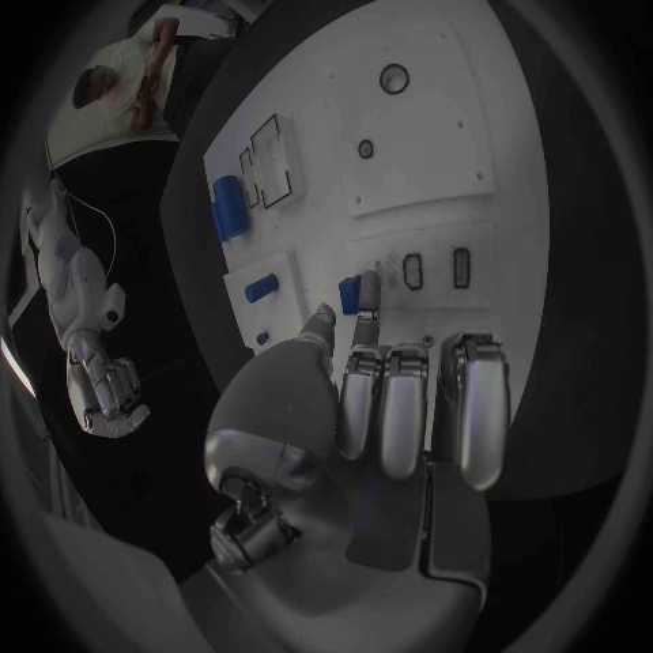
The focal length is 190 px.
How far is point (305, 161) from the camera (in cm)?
14.8
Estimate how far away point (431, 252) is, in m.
0.12
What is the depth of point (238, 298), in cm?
26.3
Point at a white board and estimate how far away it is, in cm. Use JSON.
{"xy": [429, 139], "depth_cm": 8.9}
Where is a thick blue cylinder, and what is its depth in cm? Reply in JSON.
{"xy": [268, 285], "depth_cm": 19.6}
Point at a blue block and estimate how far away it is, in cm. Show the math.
Location: (230, 214)
Opposite edges: (220, 179), (234, 236)
Size in the image = sqrt((234 - 220)^2 + (236 - 179)^2) = 59 px
Real size: about 6.1 cm
Depth = focal length * real size / size in the image = 190 * 6.1 / 59 = 19.6 cm
